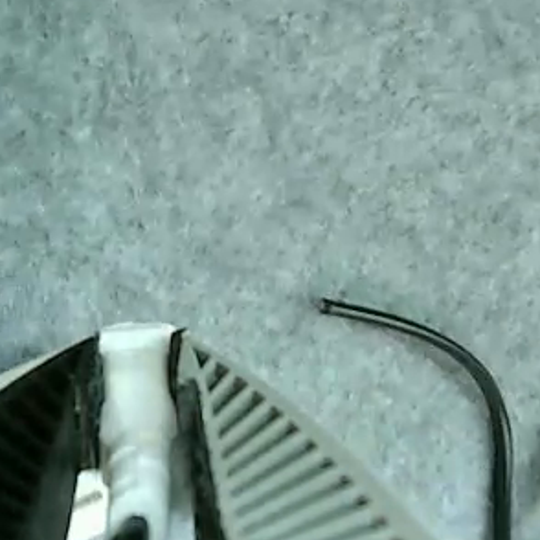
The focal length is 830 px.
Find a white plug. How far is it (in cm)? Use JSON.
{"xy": [138, 421], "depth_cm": 12.1}
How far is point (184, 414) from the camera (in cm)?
11.7
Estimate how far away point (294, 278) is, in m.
0.192
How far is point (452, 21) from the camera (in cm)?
19.5
